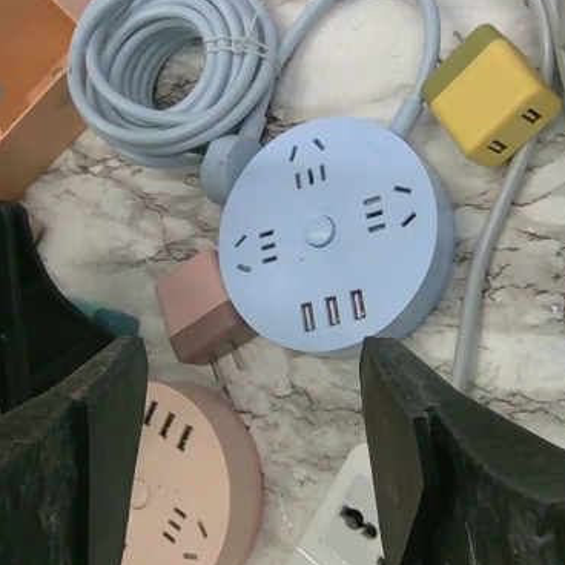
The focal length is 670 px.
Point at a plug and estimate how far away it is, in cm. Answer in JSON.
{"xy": [495, 103], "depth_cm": 26.5}
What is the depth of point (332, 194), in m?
0.299
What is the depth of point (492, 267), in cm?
28.8
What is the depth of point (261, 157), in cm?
32.0
